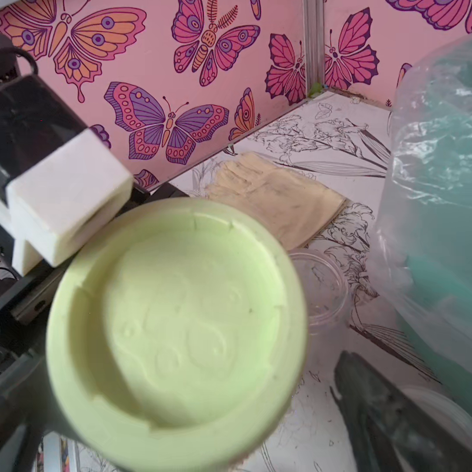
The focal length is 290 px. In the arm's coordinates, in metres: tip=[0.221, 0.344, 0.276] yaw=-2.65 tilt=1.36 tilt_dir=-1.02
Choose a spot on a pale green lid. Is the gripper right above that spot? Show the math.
Pale green lid: at (178, 325)
Spot straight below the gripper: (194, 373)
Error right in the picture ≈ 0.002 m
Error up in the picture ≈ 0.002 m
Picture right, in the arm's axes = (cos(yaw), sin(yaw)) = (cos(-2.65), sin(-2.65)) = (-0.882, -0.472)
Picture up, in the arm's axes = (-sin(yaw), cos(yaw)) = (0.472, -0.882)
Move = error right · picture right + error up · picture up = 0.002 · (-0.882, -0.472) + 0.002 · (0.472, -0.882) = (-0.001, -0.003) m
New position = tip + move = (0.221, 0.344) + (-0.001, -0.003) = (0.220, 0.341) m
Length of the move = √((-0.001)² + (-0.003)²) = 0.003 m
Lined up (within 0.02 m)? 0.003 < 0.02, so yes
